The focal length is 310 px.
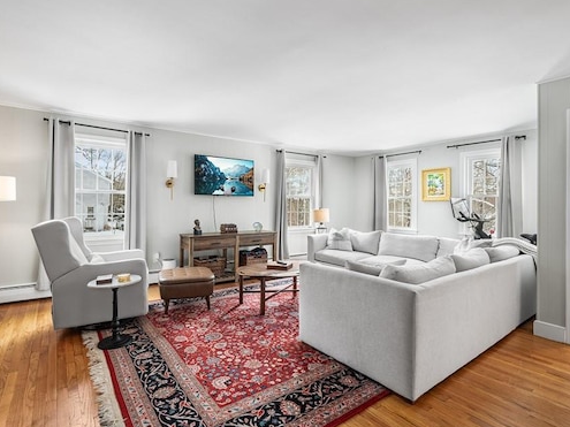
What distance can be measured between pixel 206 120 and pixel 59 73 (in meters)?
1.85

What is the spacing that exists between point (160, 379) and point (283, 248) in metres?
3.98

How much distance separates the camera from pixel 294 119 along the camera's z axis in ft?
14.0

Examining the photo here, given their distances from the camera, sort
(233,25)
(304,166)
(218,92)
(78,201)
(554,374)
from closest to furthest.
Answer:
(233,25)
(554,374)
(218,92)
(78,201)
(304,166)

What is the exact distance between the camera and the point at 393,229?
6.79m

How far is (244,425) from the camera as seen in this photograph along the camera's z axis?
1702 mm

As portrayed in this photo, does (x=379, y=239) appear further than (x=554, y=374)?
Yes

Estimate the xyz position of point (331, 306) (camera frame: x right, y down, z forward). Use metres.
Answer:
(0.35, 0.72, 2.42)

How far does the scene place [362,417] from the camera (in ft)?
5.94

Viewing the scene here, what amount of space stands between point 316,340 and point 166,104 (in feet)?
9.95

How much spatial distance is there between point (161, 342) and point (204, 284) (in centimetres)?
82

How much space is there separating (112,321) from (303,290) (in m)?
1.82

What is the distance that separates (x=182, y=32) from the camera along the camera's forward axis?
2.08 meters

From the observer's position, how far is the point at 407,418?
5.95ft

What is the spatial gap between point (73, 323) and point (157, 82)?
2438 mm

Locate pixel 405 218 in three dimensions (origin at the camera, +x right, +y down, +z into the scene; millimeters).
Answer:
(2514, 92, 6635)

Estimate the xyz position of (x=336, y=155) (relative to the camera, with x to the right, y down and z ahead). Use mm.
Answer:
(1168, -1325, 7146)

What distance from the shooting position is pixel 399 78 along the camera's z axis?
2.93m

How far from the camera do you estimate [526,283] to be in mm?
3362

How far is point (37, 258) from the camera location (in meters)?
3.77

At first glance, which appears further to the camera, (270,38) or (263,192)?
(263,192)

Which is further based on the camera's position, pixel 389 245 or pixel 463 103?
pixel 389 245

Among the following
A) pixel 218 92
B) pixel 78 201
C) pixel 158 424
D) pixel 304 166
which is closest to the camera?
pixel 158 424
